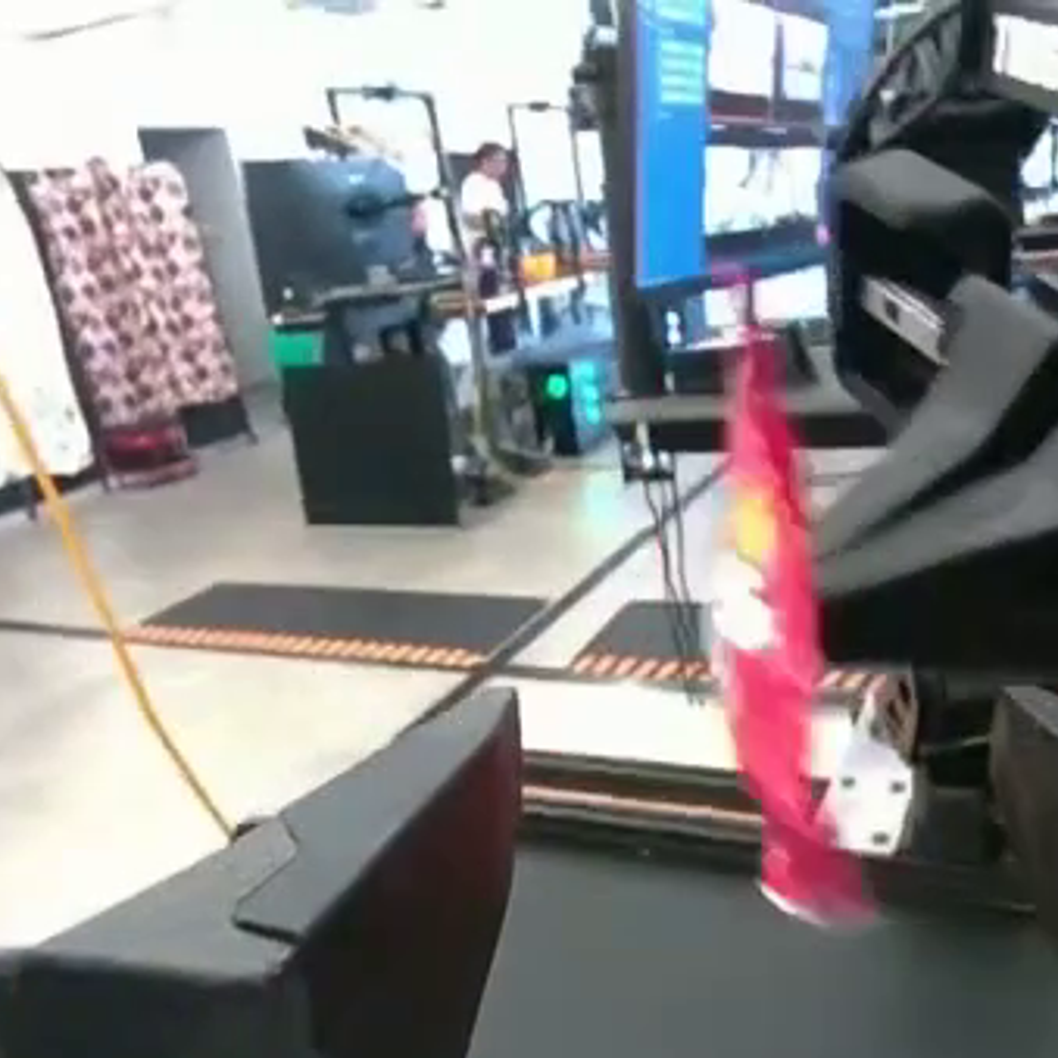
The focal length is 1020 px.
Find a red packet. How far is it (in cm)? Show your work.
Position in the image: (763, 607)
Opposite edges: (714, 616), (816, 600)
Span in pixels = √((816 − 714)² + (616 − 600)²) = 103 px
Physical span ≈ 1.2 cm
Distance = focal length × physical span ÷ span in pixels = 1020 × 1.2 ÷ 103 = 11.9 cm
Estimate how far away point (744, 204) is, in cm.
131.4
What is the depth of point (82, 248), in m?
5.864
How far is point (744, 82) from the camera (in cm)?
124.3
